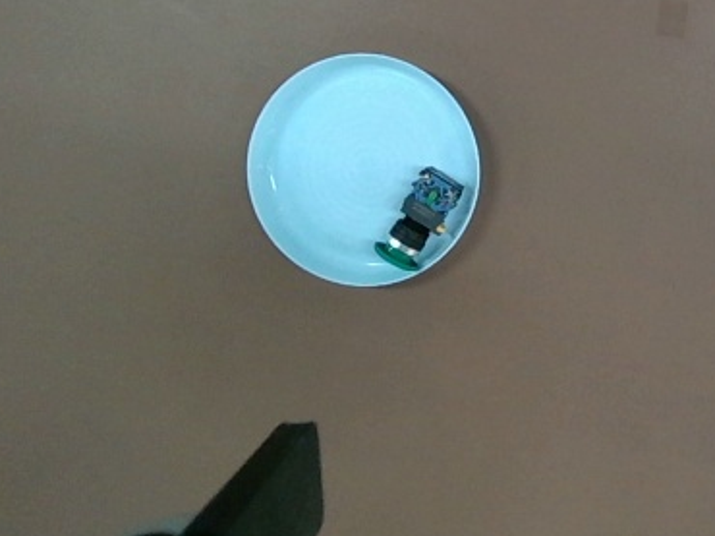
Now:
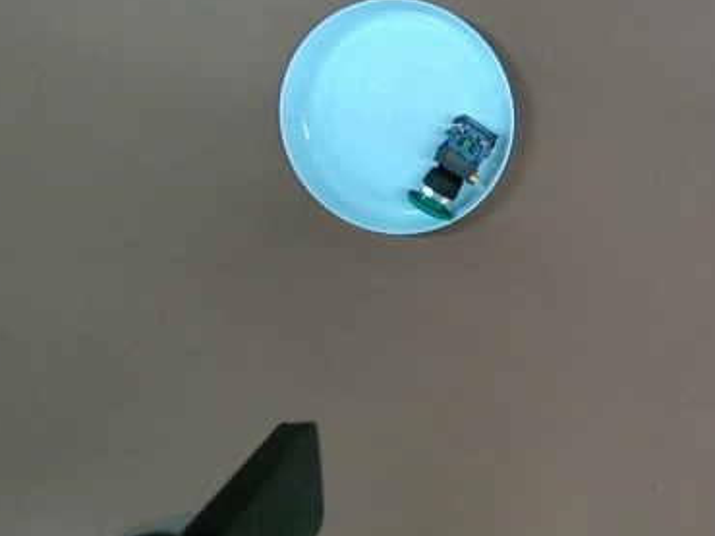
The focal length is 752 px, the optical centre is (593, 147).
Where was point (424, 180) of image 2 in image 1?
[391, 232]
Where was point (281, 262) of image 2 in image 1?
[247, 317]
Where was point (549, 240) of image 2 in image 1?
[517, 290]
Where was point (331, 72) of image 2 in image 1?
[299, 126]
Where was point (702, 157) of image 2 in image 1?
[665, 204]
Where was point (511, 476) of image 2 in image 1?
[481, 533]
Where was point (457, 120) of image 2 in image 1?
[423, 172]
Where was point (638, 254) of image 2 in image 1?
[605, 301]
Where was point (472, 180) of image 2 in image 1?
[439, 231]
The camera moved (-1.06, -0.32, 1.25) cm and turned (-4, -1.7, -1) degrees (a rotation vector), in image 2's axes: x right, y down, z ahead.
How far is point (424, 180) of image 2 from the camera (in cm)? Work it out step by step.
Match in image 1: (391, 232)
Lens distortion: small
With the camera's turn undone = (391, 232) rotated by (4, 1.7, 1) degrees = (415, 175)
Shift in x = 415 - 424 = -9 px, too small to triangulate
Depth by eye ~ 58.0 cm
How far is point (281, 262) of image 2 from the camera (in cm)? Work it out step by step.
Match in image 1: (247, 317)
Lens distortion: small
With the camera's turn undone = (247, 317) rotated by (4, 1.7, 1) degrees = (276, 255)
Shift in y = 255 - 262 = -7 px, too small to triangulate
Depth by eye ~ 61.8 cm
